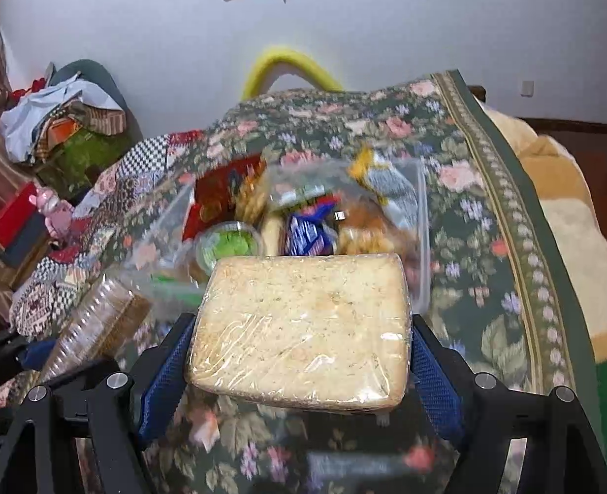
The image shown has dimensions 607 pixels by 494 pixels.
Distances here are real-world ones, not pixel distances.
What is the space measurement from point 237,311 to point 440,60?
1483 millimetres

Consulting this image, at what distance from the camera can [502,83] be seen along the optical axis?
3.653 feet

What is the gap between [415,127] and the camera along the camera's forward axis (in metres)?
0.43

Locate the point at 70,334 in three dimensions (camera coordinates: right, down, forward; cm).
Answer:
(-14.4, 5.5, 14.2)

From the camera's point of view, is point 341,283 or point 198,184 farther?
point 198,184

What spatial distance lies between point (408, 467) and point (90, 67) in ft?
6.15

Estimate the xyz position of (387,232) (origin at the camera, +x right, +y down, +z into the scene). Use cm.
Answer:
(5.7, -0.9, 20.2)

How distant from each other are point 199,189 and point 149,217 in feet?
0.66

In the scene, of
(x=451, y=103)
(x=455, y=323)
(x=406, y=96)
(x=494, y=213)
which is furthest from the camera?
(x=406, y=96)

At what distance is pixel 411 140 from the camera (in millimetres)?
386

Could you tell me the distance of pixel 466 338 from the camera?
0.635ft

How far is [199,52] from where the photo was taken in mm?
1163

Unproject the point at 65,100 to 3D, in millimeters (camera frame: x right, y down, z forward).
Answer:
(-1159, -708, 1013)

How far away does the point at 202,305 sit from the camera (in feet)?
0.35

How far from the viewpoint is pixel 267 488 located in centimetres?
15.2

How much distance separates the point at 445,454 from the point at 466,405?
128 millimetres

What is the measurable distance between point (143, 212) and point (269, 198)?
23.7cm

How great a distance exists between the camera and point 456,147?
0.35 meters

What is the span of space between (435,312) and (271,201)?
18.0 cm

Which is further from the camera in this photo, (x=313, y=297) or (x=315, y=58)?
(x=315, y=58)

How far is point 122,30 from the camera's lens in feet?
3.39

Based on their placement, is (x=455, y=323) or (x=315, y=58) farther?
(x=315, y=58)

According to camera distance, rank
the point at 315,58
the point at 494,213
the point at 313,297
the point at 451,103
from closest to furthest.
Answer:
the point at 313,297 < the point at 494,213 < the point at 451,103 < the point at 315,58
